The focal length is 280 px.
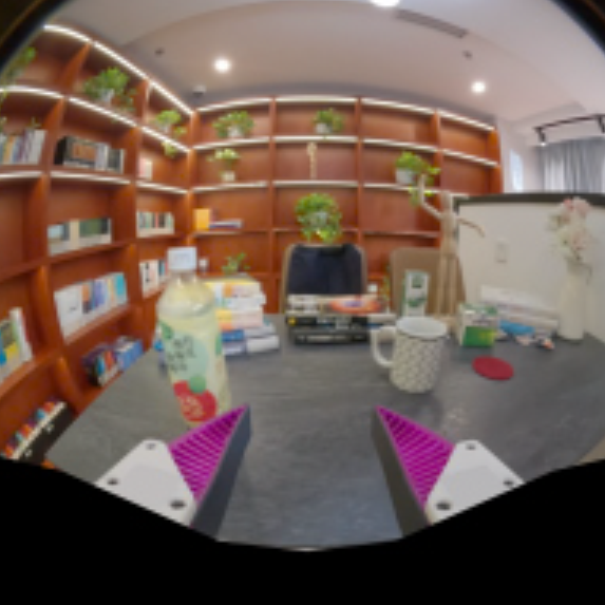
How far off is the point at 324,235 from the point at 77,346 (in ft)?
7.00

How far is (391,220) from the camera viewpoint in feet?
8.26

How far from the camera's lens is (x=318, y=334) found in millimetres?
541

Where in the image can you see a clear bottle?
(191, 353)

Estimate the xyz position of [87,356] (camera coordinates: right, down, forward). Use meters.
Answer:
(-1.453, 0.366, 1.403)

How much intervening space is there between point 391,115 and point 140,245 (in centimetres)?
266.2

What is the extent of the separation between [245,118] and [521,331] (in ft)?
8.52

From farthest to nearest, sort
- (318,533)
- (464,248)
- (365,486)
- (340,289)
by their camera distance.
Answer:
(464,248) → (340,289) → (365,486) → (318,533)

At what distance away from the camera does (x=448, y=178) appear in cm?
233.2

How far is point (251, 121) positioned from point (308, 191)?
0.89m

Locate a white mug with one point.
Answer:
(416,350)

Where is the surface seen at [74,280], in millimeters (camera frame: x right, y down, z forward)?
(-1475, -137, 1311)

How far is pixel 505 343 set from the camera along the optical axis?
49.6 cm

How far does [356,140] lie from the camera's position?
7.058 feet

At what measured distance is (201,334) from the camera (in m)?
0.25

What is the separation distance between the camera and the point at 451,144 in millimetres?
2210

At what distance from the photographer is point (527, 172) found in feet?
6.40

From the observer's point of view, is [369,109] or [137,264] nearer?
[137,264]

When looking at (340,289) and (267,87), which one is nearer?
(340,289)
